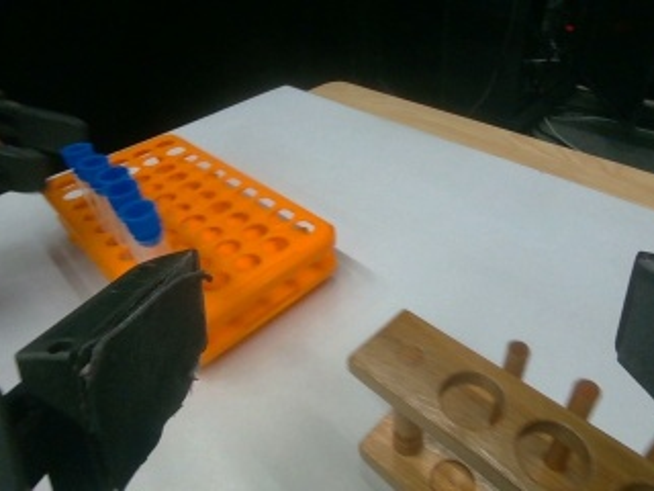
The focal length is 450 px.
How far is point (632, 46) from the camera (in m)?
1.51
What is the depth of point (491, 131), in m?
0.53
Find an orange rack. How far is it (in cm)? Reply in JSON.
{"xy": [262, 240], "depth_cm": 29.2}
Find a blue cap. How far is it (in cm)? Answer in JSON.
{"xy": [137, 213], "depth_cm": 21.0}
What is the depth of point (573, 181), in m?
0.44
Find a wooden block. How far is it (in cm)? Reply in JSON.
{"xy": [493, 424], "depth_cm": 14.6}
